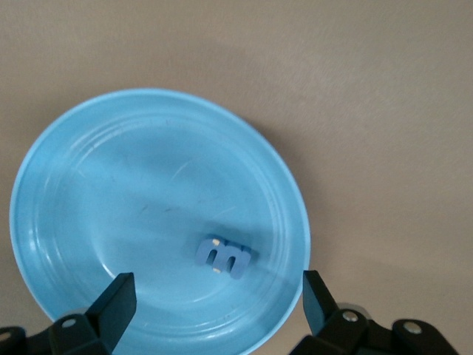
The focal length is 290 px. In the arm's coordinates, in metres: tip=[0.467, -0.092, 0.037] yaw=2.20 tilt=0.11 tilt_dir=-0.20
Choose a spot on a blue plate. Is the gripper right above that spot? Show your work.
Blue plate: pixel (142, 174)
Where the gripper would land: (225, 256)
Gap right in the image ≈ -0.058 m
Gap up in the image ≈ 0.057 m
Image right, in the arm's axes = (cos(yaw), sin(yaw)) = (cos(2.20), sin(2.20)) = (-0.589, 0.808)
Image up, in the arm's axes = (-sin(yaw), cos(yaw)) = (-0.808, -0.589)
Move = gap right × image right + gap up × image up = -0.058 × (-0.589, 0.808) + 0.057 × (-0.808, -0.589) = (-0.012, -0.080) m
New position = tip + move = (0.467, -0.092) + (-0.012, -0.080) = (0.455, -0.172) m
Length of the move = √((-0.012)² + (-0.080)²) = 0.081 m
Lined up (within 0.02 m)? 0.081 ≥ 0.02, so no
